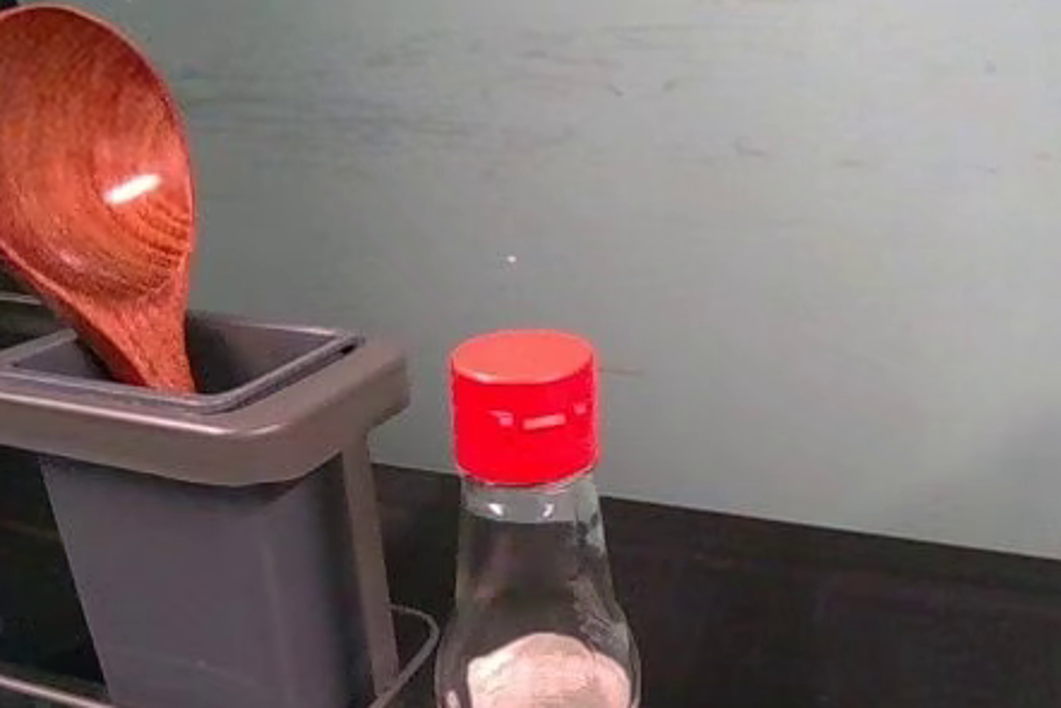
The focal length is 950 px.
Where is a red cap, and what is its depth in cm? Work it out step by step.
Pixel: (524, 385)
Edges: (455, 410), (594, 406)
Size in pixels = √((594 - 455)² + (410 - 406)²) = 139 px
Real size ≈ 2.7 cm
Distance from the camera = focal length · real size / size in pixels = 950 · 2.7 / 139 = 18.5 cm
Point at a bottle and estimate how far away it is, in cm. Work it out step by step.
Pixel: (534, 658)
Edges: (438, 664), (637, 664)
Size in pixels = 637 - 438 = 199 px
Real size ≈ 4.5 cm
Distance from the camera = focal length · real size / size in pixels = 950 · 4.5 / 199 = 21.5 cm
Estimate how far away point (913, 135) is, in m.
0.653
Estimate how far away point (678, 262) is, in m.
0.739
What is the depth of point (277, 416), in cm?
18.1
